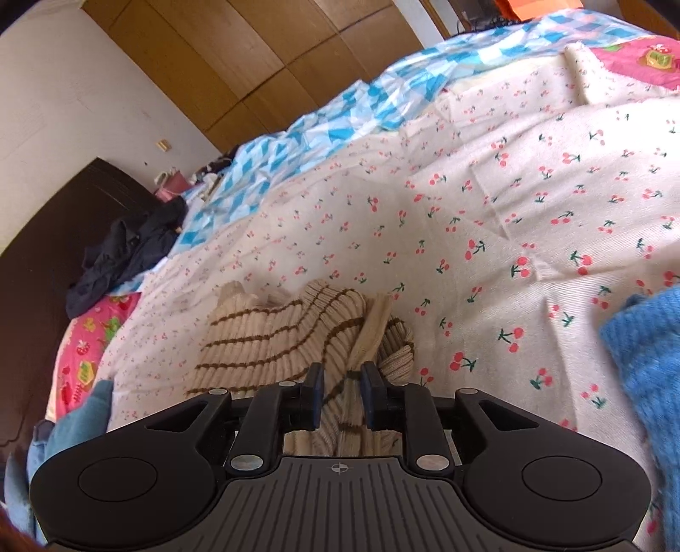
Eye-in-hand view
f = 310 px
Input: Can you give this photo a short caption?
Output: Gripper over a striped garment on a bed
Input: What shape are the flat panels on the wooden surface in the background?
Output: The wooden panels are rectangular.
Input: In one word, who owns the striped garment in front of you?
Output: Unknown
Input: What's the camera's distance to the striped knit at (x=272, y=336)?
Output: Looking through the camera, the striped knit at (x=272, y=336) is about 0.247 m away.
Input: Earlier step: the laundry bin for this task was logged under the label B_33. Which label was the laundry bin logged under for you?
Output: The laundry bin was logged under the label B_33.
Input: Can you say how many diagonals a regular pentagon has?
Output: A regular pentagon has five diagonals.
